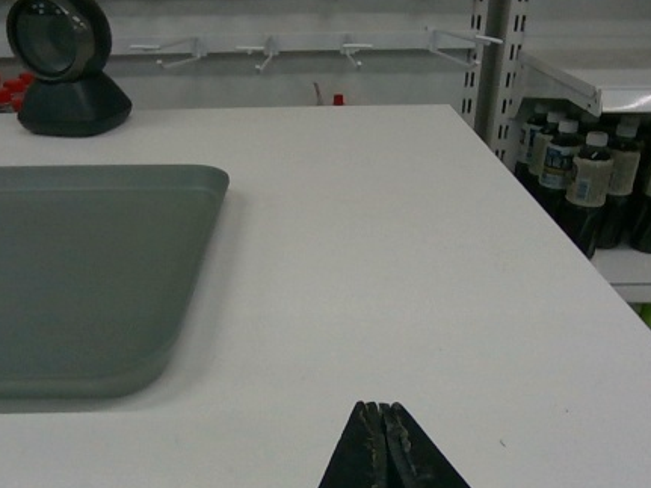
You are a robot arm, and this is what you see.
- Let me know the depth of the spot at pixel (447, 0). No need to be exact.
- About 110 cm.
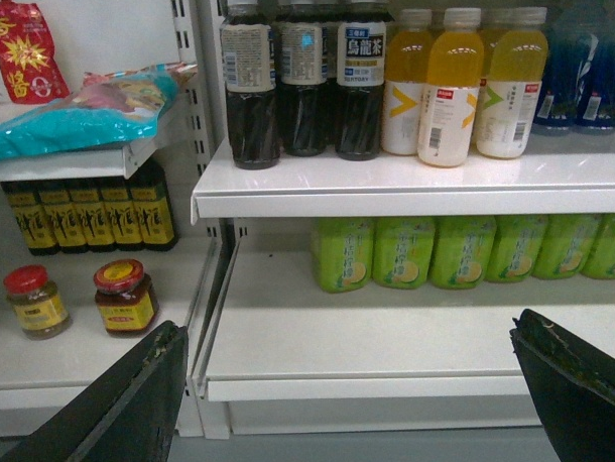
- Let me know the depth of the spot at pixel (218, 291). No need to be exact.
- About 79 cm.
